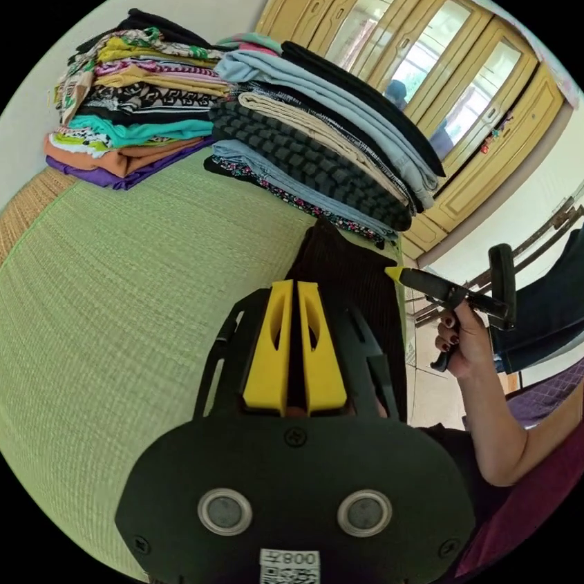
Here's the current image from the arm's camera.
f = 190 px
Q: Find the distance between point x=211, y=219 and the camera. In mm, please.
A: 339
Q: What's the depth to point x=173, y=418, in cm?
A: 17.8
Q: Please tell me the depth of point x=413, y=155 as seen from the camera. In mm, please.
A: 285
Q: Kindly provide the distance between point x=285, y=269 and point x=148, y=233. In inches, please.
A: 10.0
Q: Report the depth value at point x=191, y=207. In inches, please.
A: 13.3
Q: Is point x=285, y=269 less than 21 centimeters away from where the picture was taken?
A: no
